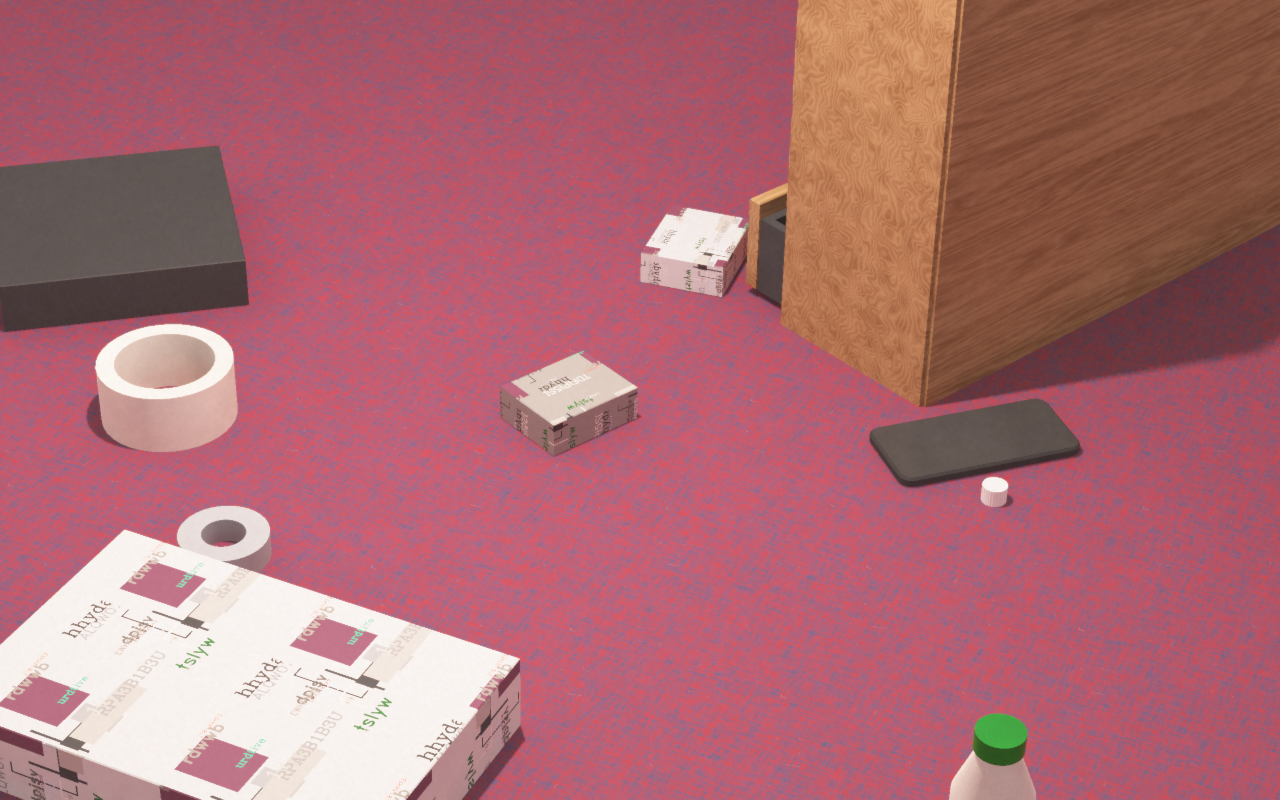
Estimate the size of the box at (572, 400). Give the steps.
Actual size ≈ 9.1 cm
Edge pixels: (514, 426), (623, 378)
Size in pixels = sqrt((623 - 514)^2 + (426 - 378)^2) = 119 px
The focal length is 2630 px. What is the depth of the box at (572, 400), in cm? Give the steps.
Distance from the camera = focal length * actual size / size in pixels = 2630 * 9.1 / 119 = 201.1 cm
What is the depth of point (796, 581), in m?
1.851
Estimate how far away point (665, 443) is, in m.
1.988
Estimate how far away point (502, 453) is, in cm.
197.4
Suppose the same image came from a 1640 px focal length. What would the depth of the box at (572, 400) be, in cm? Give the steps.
Distance from the camera = focal length * actual size / size in pixels = 1640 * 9.1 / 119 = 125.4 cm
